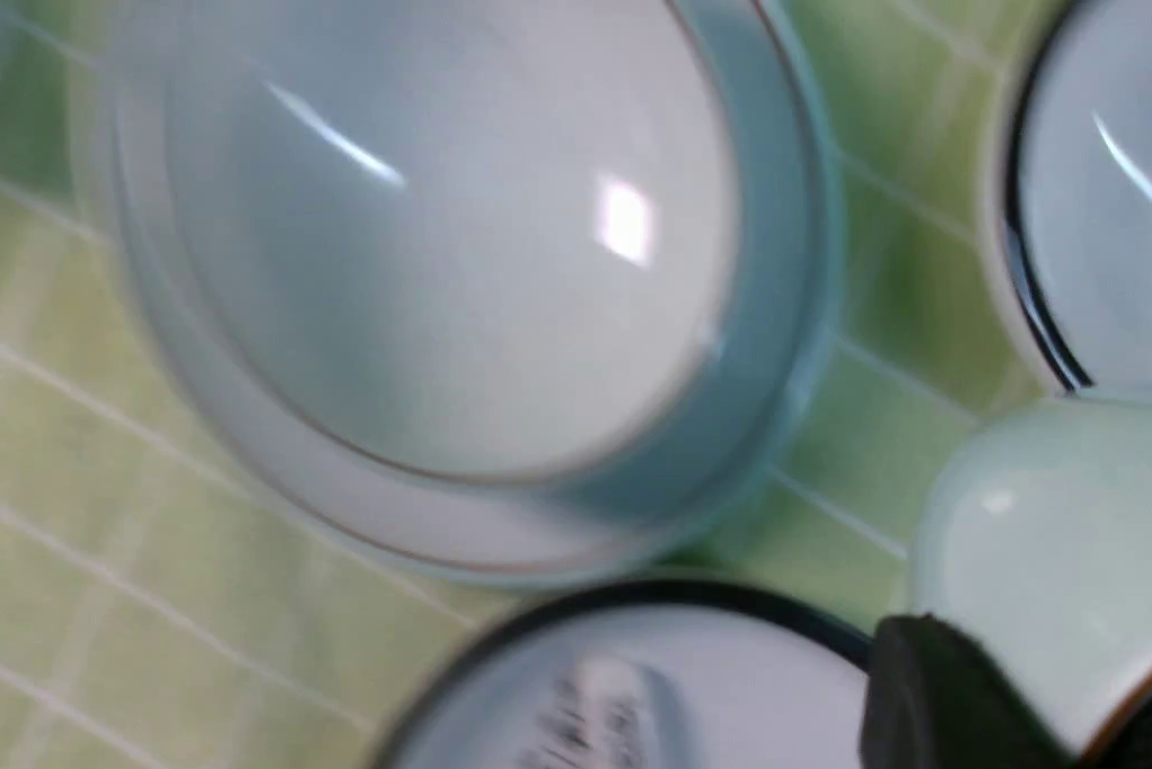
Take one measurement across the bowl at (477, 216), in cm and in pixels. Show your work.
Actual size ≈ 18.8 cm
Opposite edges: (131, 287), (838, 287)
Apparent size = 838 - 131 = 707 px
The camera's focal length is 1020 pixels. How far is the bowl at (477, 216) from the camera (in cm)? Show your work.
Distance from the camera = focal length × actual size / apparent size = 1020 × 18.8 / 707 = 27.1 cm
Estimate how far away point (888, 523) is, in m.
0.28
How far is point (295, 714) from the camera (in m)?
0.29
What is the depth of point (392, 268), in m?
0.26
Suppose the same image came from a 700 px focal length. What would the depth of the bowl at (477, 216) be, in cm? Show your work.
Distance from the camera = focal length × actual size / apparent size = 700 × 18.8 / 707 = 18.6 cm
